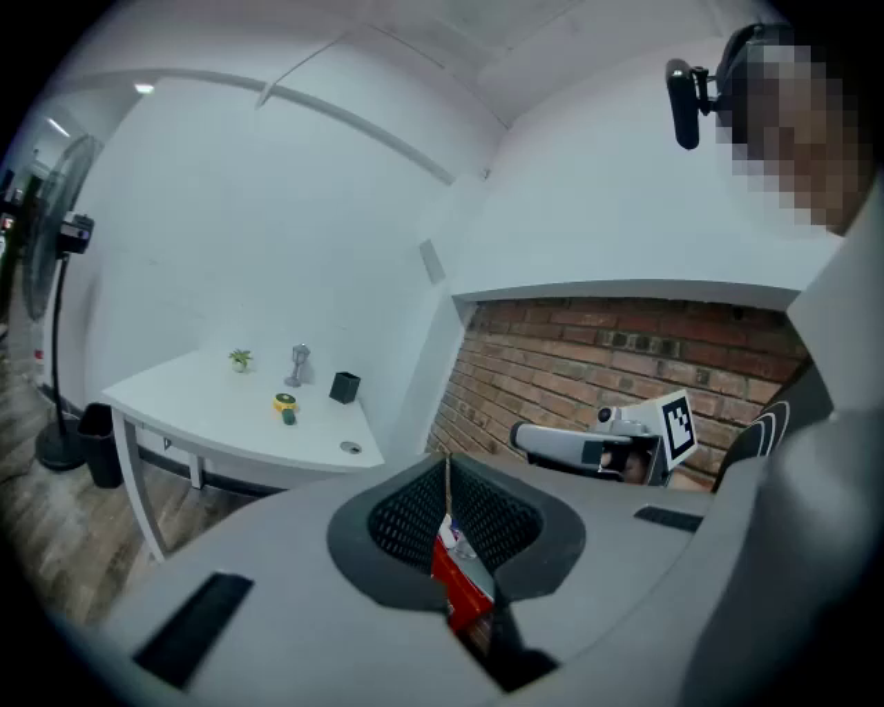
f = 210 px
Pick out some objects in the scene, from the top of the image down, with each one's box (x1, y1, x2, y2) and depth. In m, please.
black pen holder: [330, 371, 361, 405], 0.846 m
yellow tape measure: [273, 394, 298, 413], 0.559 m

